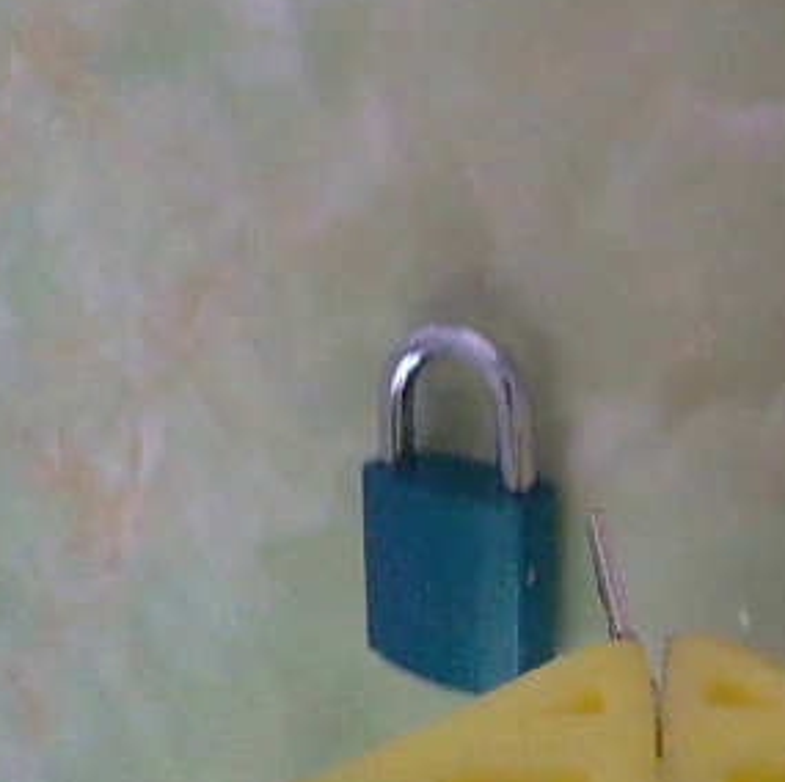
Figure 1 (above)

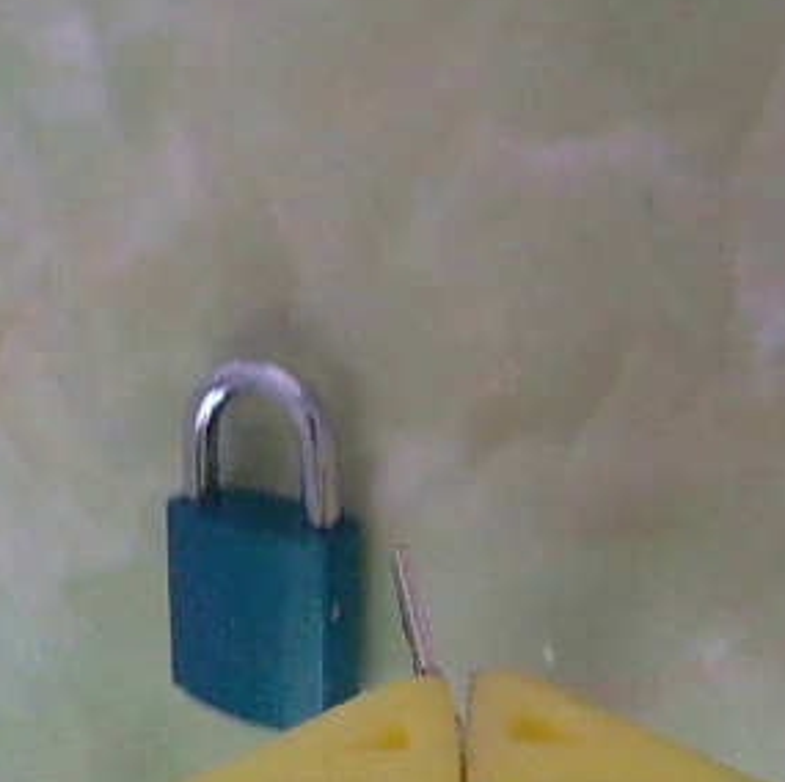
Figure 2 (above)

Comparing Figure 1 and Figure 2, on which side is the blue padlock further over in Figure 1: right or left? right
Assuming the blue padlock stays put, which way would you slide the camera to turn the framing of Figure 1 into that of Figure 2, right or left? right
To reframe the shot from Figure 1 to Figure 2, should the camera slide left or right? right
